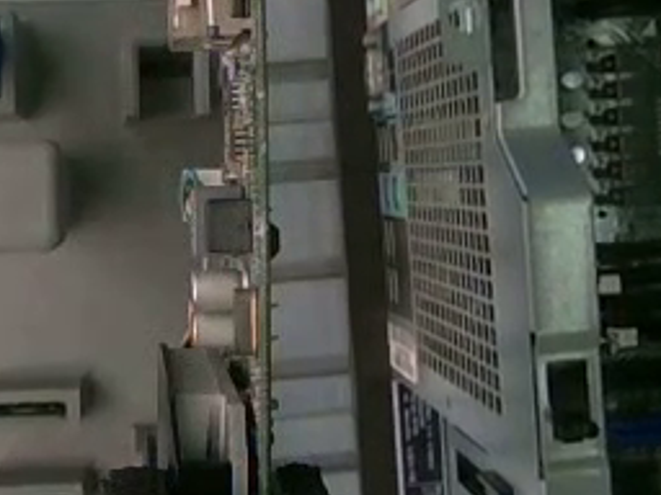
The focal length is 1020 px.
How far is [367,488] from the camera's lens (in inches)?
16.06

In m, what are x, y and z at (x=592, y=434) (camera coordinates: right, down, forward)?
(0.061, 0.044, 0.256)

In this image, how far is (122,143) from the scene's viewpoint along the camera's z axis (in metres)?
0.393

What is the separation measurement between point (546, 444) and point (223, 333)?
0.398ft

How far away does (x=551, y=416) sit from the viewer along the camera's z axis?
10.05 inches

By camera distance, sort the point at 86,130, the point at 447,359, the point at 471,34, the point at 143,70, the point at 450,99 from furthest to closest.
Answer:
the point at 86,130
the point at 143,70
the point at 447,359
the point at 450,99
the point at 471,34

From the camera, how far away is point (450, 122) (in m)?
0.301

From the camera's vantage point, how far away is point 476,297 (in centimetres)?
29.5

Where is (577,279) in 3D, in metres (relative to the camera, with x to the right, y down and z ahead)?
(0.057, 0.007, 0.253)

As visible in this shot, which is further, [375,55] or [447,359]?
[375,55]

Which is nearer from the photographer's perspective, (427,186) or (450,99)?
(450,99)

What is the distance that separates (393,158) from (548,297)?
0.130 meters

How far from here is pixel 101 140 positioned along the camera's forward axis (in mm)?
391

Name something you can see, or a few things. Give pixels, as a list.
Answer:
- card (238, 259)

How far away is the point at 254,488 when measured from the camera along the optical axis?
0.142m

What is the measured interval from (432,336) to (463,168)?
2.77 inches

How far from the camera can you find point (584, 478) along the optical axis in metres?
0.257

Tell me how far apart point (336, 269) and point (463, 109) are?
0.138 meters
